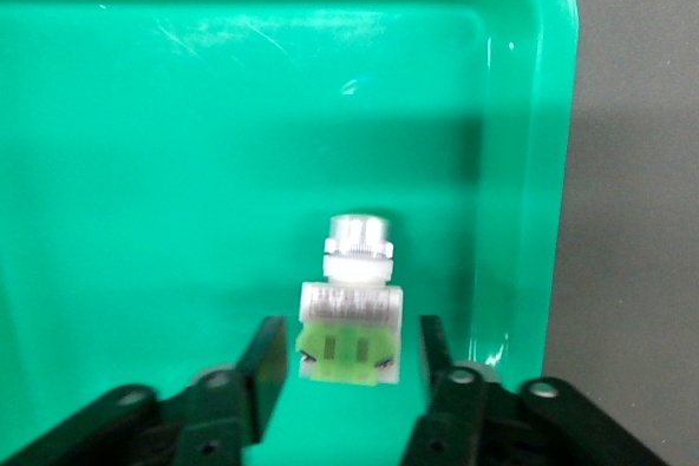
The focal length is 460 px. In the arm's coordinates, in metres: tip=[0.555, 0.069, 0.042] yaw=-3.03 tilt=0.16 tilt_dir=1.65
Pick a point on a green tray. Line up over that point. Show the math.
Green tray: pixel (518, 54)
Going straight down, the gripper lands at: (354, 340)
Offset right in the picture ≈ 0.061 m
Offset up in the picture ≈ 0.105 m
Picture right, in the arm's axes = (cos(yaw), sin(yaw)) = (cos(-3.03), sin(-3.03)) = (-0.994, -0.111)
Picture up, in the arm's axes = (-sin(yaw), cos(yaw)) = (0.111, -0.994)
Move = offset right × picture right + offset up × picture up = 0.061 × (-0.994, -0.111) + 0.105 × (0.111, -0.994) = (-0.049, -0.111) m
Goal = tip + move = (0.555, 0.069) + (-0.049, -0.111) = (0.506, -0.042) m
Distance to move = √((-0.049)² + (-0.111)²) = 0.121 m
Lined up already (within 0.02 m)? 0.121 ≥ 0.02, so no
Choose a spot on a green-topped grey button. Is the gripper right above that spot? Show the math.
Green-topped grey button: pixel (350, 313)
Going straight down, the gripper lands at: (354, 340)
Offset right in the picture ≈ -0.002 m
Offset up in the picture ≈ 0.009 m
Picture right, in the arm's axes = (cos(yaw), sin(yaw)) = (cos(-3.03), sin(-3.03)) = (-0.994, -0.111)
Picture up, in the arm's axes = (-sin(yaw), cos(yaw)) = (0.111, -0.994)
Move = offset right × picture right + offset up × picture up = -0.002 × (-0.994, -0.111) + 0.009 × (0.111, -0.994) = (0.003, -0.009) m
Goal = tip + move = (0.555, 0.069) + (0.003, -0.009) = (0.558, 0.060) m
Distance to move = √(0.003² + (-0.009)²) = 0.009 m
Lined up (within 0.02 m)? 0.009 < 0.02, so yes
